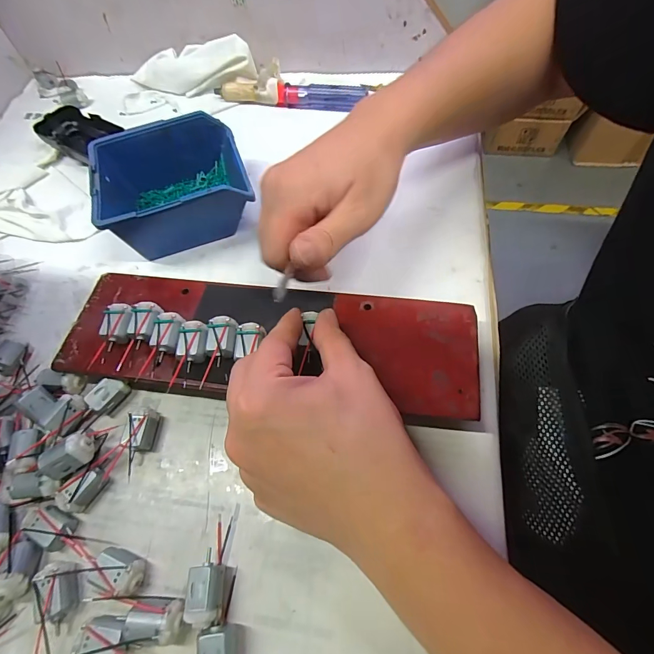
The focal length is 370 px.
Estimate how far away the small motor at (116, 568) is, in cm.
21.4
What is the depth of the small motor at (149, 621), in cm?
20.1
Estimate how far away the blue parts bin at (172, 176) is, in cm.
33.3
